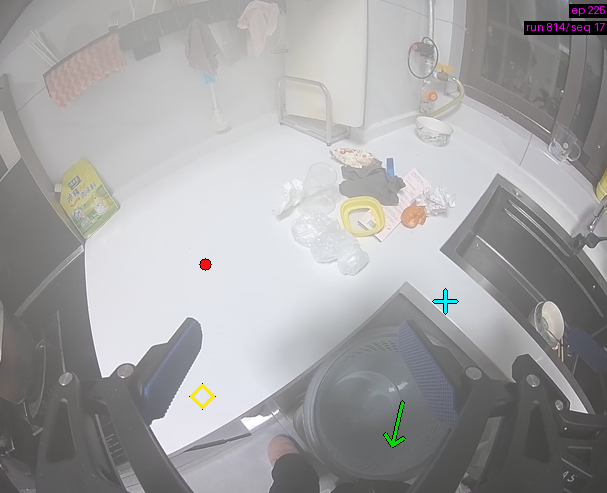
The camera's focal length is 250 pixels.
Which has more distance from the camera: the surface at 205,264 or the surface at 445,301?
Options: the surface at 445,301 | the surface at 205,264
the surface at 205,264
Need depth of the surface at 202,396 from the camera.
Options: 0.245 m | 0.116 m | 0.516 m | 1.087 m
0.245 m
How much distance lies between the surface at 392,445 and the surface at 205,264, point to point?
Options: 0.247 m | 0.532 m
0.532 m
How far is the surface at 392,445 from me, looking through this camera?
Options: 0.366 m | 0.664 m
0.366 m
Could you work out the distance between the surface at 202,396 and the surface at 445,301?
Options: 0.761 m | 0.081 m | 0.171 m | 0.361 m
0.361 m
